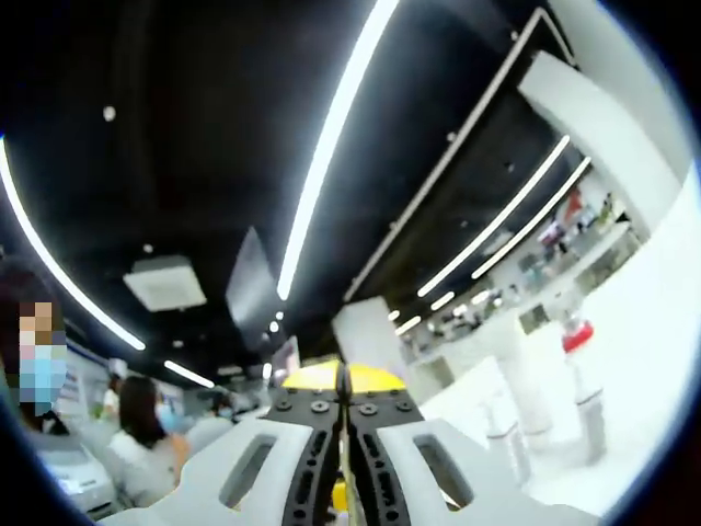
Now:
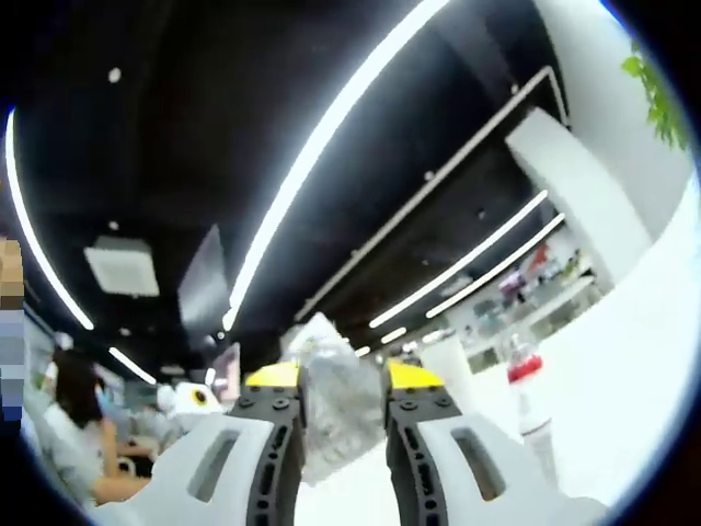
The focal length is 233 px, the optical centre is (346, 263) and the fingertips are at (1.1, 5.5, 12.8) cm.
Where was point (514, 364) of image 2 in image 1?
[568, 333]
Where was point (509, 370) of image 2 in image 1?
[564, 339]
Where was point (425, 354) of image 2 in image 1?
[475, 319]
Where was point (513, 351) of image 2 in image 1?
[567, 321]
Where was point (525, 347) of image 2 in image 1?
[576, 317]
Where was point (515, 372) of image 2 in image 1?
[569, 341]
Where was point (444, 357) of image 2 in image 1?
[490, 326]
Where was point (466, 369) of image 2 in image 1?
[516, 333]
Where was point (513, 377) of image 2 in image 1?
[567, 346]
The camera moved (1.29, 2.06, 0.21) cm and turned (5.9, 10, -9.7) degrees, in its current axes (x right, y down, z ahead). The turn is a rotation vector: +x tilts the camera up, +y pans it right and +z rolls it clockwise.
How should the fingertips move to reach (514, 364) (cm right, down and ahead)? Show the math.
Same point in image 1: (568, 333)
Lens distortion: too large to triangulate
Depth by eye ≈ 15.1 cm
Right of the camera ≈ 14.7 cm
Down from the camera ≈ 8.9 cm
Offset = (right, down, depth) − fingertips = (14.7, 8.9, 15.1) − (1.1, 5.5, 12.8) = (13.6, 3.4, 2.3) cm
Between the fingers? no
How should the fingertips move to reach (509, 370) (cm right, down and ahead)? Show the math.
Same point in image 1: (564, 339)
Lens distortion: too large to triangulate
Depth by eye ≈ 15.4 cm
Right of the camera ≈ 14.6 cm
Down from the camera ≈ 9.7 cm
Offset = (right, down, depth) − fingertips = (14.6, 9.7, 15.4) − (1.1, 5.5, 12.8) = (13.5, 4.2, 2.6) cm
Between the fingers? no
